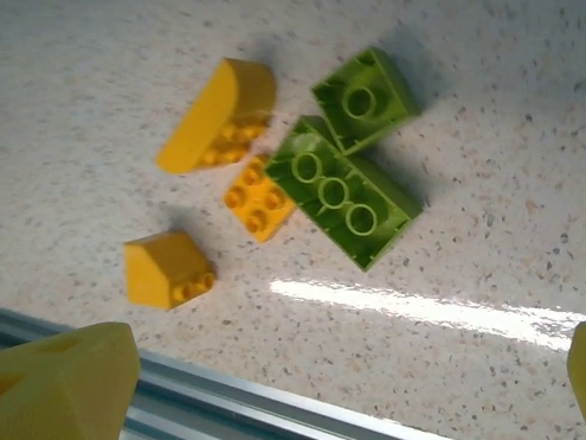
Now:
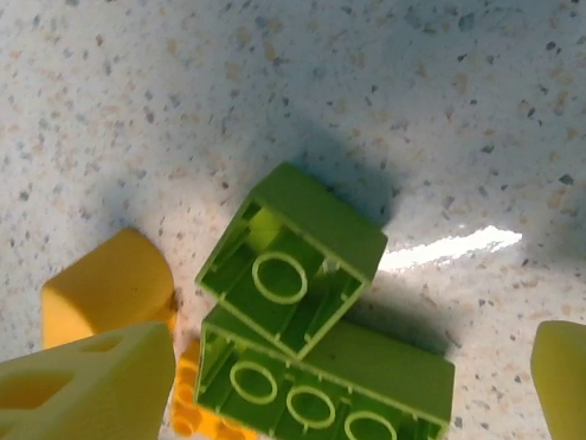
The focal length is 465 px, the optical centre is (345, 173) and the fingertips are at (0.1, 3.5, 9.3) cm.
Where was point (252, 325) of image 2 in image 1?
[329, 125]
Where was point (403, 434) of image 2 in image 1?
[376, 234]
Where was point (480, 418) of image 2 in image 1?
[420, 262]
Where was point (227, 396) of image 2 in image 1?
[285, 173]
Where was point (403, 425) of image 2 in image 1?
[380, 226]
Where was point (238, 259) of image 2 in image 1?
[340, 86]
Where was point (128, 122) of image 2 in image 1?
[302, 3]
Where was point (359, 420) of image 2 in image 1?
[359, 208]
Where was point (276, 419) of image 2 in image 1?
[307, 197]
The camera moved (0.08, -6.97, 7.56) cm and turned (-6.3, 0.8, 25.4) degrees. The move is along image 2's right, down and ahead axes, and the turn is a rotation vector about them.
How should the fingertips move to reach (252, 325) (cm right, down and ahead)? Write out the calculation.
Match in image 1: (329, 125)
Lens distortion: small
With the camera's turn undone = (329, 125) rotated by (6.3, -0.8, -25.4) degrees = (292, 87)
Shift in y = 87 - 325 = -238 px
Pixels from centre = 87 - 173 = -86 px
Depth = (focal length × move down - pixels from centre × move ahead) / shift = (465 × (-6.97) - (-86) × 7.56) / (-238) = (-3241.05 - (-650.16)) / (-238) = -2590.89 / (-238) = 10.9 cm
Right of the camera = (x - centre x) × depth / focal length = (252 - 345) × 10.9 / 465 = -2.2 cm
Down from the camera = (y - centre y) × depth / focal length = (325 - 173) × 10.9 / 465 = 3.6 cm
Offset = (right, down, depth) - fingertips = (-2.2, 3.6, 10.9) - (0.1, 3.5, 9.3) = (-2.3, 0.1, 1.6) cm
If I closed now, would that point be between the fingertips? maybe
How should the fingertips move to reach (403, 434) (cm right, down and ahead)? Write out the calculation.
Match in image 1: (376, 234)
Lens distortion: small
With the camera's turn undone = (376, 234) rotated by (6.3, -0.8, -25.4) degrees = (381, 167)
Shift in y = 167 - 434 = -267 px
Pixels from centre = 167 - 173 = -6 px
Depth = (focal length × move down - pixels from centre × move ahead) / shift = (465 × (-6.97) - (-6) × 7.56) / (-267) = (-3241.05 - (-45.36)) / (-267) = -3195.69 / (-267) = 12.0 cm
Right of the camera = (x - centre x) × depth / focal length = (403 - 345) × 12.0 / 465 = 1.5 cm
Down from the camera = (y - centre y) × depth / focal length = (434 - 173) × 12.0 / 465 = 6.7 cm
Offset = (right, down, depth) - fingertips = (1.5, 6.7, 12.0) - (0.1, 3.5, 9.3) = (1.4, 3.2, 2.7) cm
If I closed now, would that point be between the fingertips? no
